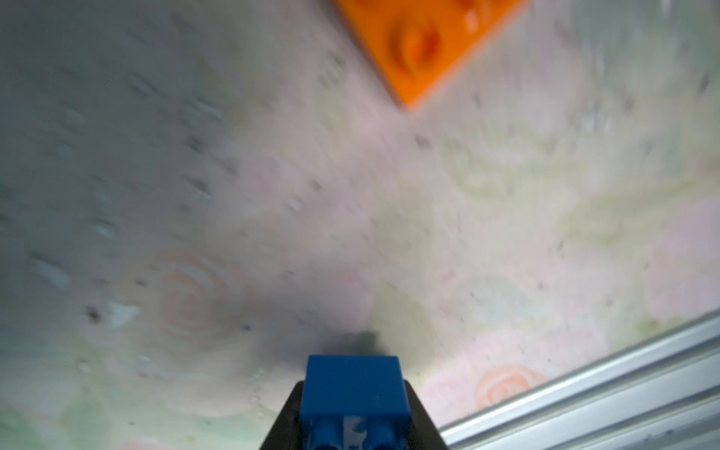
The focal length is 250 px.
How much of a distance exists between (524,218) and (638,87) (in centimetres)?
4.0

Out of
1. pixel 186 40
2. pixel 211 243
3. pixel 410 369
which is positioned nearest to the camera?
pixel 186 40

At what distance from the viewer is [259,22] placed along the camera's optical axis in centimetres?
6.1

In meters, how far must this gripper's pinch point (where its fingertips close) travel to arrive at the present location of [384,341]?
0.021

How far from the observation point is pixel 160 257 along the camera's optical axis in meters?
0.085

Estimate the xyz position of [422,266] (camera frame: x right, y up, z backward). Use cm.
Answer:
(2.4, -0.7, -8.6)

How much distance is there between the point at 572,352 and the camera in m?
0.100

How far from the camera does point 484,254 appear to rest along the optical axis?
0.085 meters

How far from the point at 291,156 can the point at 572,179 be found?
8.4 centimetres

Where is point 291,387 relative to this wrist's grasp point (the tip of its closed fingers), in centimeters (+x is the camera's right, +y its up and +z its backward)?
(-2.4, -0.5, -1.3)

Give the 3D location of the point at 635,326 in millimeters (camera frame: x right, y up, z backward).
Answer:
(108, -29, -96)

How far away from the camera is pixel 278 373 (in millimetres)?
104

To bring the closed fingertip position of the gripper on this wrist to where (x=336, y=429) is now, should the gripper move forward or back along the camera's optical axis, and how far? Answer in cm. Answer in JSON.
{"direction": "back", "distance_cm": 2.4}

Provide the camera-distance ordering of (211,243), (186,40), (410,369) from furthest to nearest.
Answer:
(410,369), (211,243), (186,40)

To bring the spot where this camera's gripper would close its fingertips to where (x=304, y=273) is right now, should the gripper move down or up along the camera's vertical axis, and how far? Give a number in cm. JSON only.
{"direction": "up", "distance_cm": 4.1}

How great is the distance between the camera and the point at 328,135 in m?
0.071

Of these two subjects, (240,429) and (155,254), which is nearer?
(155,254)

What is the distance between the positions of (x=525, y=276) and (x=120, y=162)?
0.133 metres

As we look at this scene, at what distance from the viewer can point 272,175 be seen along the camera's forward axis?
0.246ft

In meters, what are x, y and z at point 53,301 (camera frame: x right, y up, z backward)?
(-0.108, -0.019, -0.091)

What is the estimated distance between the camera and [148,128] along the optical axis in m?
0.070

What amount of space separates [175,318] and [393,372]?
0.081 metres

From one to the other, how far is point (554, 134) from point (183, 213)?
0.366 feet

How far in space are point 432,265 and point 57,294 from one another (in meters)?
0.133

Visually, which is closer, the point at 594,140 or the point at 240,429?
the point at 594,140

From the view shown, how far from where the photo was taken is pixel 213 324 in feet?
0.311

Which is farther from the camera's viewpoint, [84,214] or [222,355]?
[222,355]
